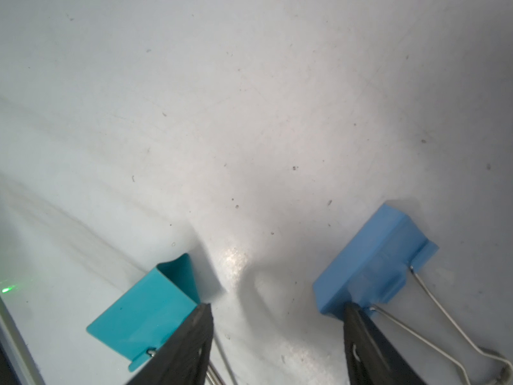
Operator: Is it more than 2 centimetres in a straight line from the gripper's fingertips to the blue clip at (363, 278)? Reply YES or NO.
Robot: YES
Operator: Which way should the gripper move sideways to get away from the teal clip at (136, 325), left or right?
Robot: right
